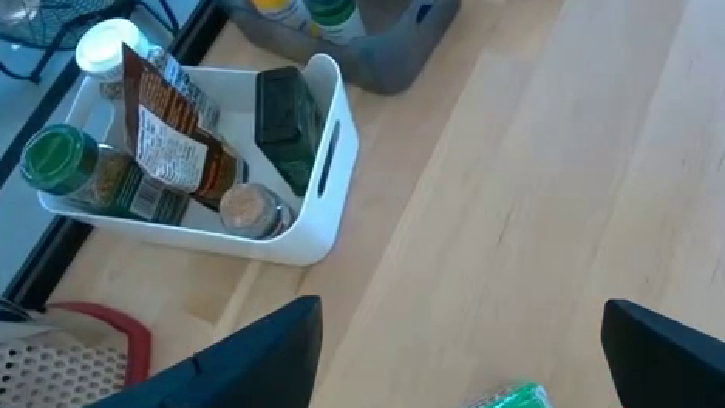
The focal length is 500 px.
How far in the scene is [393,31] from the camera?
0.37 meters

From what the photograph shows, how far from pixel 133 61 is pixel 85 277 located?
19.1 centimetres

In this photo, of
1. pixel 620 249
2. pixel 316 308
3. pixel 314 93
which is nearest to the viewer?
pixel 316 308

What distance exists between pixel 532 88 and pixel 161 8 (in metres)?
1.60

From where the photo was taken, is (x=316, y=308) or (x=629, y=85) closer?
(x=316, y=308)

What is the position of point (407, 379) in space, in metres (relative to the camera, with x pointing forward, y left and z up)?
(0.331, -0.030, -0.119)

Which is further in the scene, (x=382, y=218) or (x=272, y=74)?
(x=382, y=218)

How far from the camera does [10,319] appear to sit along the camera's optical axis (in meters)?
0.31

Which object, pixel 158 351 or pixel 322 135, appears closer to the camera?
pixel 322 135

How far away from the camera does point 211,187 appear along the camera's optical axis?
1.243 ft

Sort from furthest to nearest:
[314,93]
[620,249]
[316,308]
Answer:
[314,93] > [620,249] > [316,308]

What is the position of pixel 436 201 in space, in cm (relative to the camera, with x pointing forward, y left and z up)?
(37.5, -5.6, 0.2)

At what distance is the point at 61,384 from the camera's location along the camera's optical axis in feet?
1.08

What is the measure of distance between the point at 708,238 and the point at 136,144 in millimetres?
376

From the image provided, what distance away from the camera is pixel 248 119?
0.44 meters

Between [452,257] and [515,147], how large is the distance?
10.0cm

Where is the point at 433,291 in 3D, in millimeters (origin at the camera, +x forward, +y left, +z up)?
(350, -51, -62)

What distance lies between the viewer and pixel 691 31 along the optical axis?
379 millimetres

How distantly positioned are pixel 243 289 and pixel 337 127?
142 millimetres

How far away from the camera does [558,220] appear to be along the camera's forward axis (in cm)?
34.7

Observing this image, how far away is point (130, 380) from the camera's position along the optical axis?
0.37 m

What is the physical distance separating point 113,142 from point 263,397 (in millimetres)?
383

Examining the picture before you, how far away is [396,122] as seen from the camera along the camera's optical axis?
41.0 cm
